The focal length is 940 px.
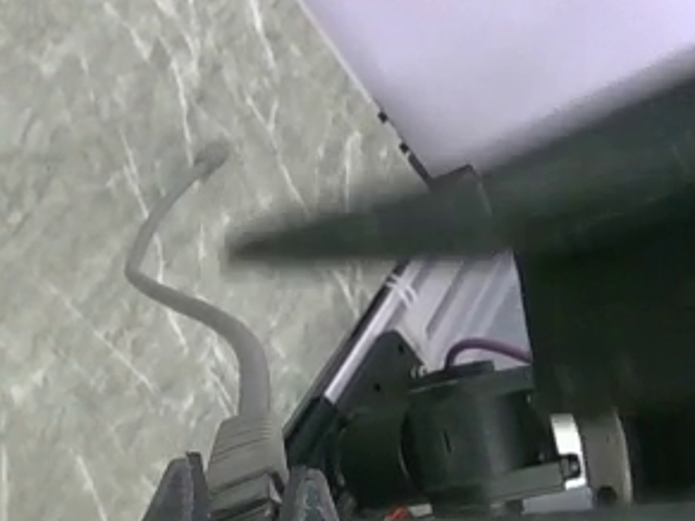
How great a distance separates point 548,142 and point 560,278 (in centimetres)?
4.9

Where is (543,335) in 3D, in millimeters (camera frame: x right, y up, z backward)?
(43, -17, -210)

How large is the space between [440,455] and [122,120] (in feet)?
0.854

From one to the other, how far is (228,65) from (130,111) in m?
0.094

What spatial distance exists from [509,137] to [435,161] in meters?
0.060

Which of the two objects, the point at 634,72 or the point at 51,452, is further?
the point at 634,72

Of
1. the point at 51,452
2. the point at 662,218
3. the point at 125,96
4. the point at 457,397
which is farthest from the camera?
the point at 125,96

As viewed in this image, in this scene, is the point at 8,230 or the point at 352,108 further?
the point at 352,108

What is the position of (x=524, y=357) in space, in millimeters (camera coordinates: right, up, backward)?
(142, -79, -759)

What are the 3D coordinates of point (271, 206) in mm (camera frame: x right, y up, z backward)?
(-50, 33, -609)

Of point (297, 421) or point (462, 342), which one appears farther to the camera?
point (462, 342)

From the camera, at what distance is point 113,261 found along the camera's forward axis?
50.8cm

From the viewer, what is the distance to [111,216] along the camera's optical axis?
0.516 m

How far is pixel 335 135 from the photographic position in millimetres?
677

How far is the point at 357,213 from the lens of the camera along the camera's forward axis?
16.8 cm

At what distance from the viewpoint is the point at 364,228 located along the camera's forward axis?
0.554 feet

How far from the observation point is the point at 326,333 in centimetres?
61.0

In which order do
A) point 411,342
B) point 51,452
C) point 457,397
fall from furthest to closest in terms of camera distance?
1. point 411,342
2. point 457,397
3. point 51,452

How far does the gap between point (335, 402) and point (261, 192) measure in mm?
142

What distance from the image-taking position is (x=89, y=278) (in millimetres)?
493

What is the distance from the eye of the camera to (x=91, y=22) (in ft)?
1.803

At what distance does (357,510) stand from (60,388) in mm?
198

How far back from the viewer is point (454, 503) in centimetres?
48.5
